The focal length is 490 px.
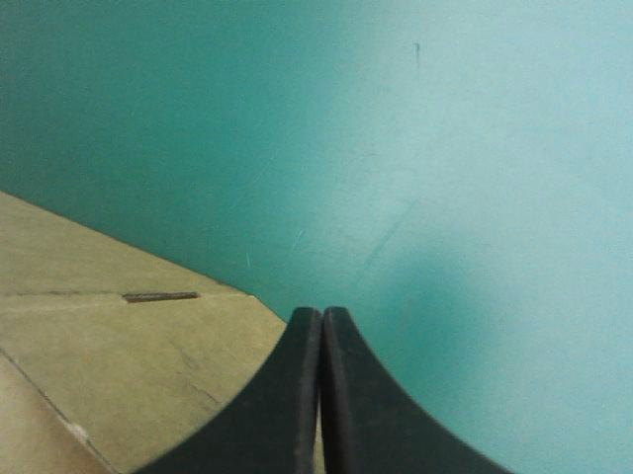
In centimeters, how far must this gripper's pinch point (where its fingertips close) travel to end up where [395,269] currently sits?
15.4

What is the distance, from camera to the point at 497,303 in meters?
0.258

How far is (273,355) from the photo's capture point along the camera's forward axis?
0.094m

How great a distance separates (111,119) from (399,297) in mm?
211

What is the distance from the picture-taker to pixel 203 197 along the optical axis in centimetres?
29.8

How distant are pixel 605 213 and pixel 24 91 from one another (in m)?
0.360

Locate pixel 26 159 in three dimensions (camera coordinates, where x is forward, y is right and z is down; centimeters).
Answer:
(32.6, -19.1, -3.6)

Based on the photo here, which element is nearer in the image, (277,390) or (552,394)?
(277,390)

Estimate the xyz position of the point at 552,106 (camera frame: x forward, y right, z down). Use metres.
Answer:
(0.259, 0.124, -0.057)

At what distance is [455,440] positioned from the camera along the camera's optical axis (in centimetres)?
6.8

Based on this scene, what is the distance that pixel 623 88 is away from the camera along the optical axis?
252mm

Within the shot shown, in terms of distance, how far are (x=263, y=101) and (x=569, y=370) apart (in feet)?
0.726

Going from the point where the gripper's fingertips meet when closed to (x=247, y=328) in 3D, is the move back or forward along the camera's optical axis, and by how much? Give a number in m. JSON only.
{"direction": "forward", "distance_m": 0.113}

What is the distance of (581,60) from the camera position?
10.12 inches

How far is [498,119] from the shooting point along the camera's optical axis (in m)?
0.264

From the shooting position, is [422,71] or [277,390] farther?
[422,71]

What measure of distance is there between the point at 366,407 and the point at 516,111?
227 mm

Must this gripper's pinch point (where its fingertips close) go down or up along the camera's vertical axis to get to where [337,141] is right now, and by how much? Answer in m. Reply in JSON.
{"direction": "up", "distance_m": 0.074}

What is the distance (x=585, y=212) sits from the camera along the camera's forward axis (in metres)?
0.252

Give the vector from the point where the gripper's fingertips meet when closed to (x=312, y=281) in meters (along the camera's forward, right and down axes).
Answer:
(0.158, -0.003, 0.007)

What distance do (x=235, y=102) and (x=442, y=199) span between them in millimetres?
136

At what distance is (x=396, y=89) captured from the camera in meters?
0.277

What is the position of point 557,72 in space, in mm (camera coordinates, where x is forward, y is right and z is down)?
(259, 127, -75)

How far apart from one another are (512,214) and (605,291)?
58mm
